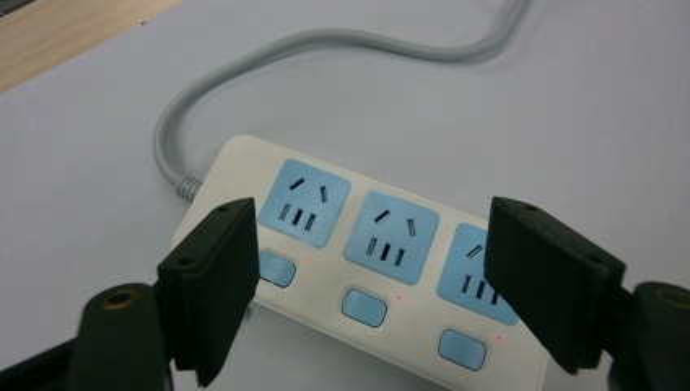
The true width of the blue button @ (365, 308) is 10 mm.
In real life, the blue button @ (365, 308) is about 18 mm long.
